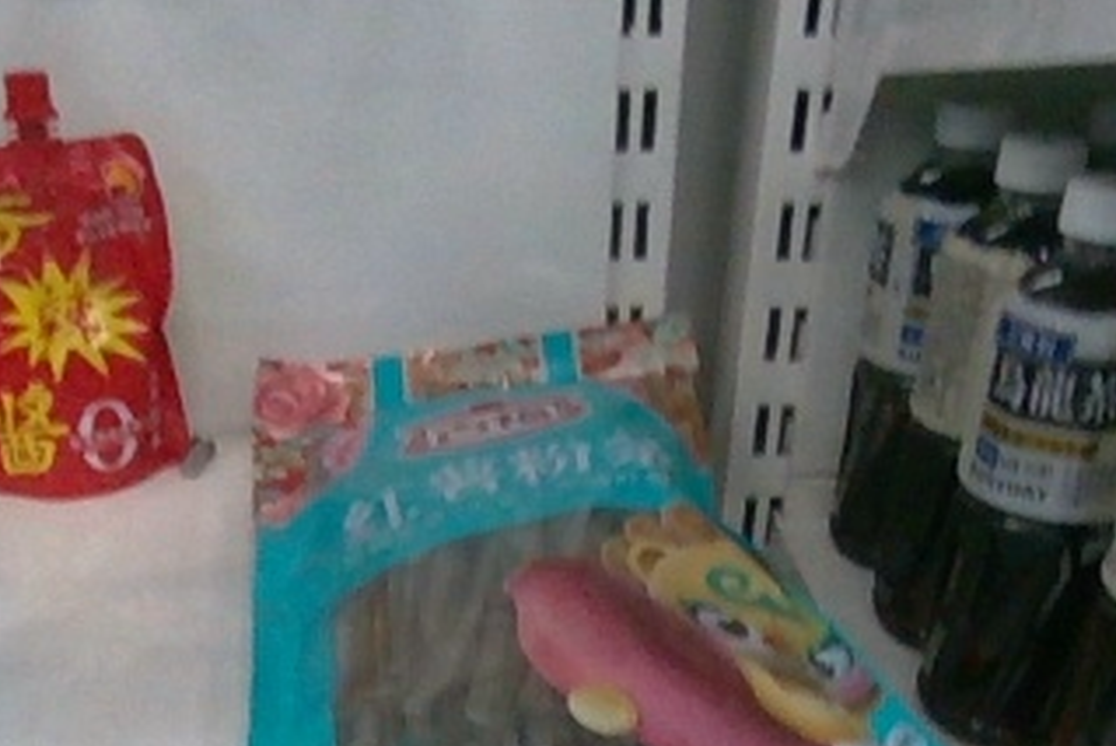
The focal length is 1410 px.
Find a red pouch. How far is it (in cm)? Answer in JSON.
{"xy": [47, 229], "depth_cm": 57.0}
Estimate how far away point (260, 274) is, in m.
0.634
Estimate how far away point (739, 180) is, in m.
0.648
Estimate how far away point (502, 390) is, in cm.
61.2
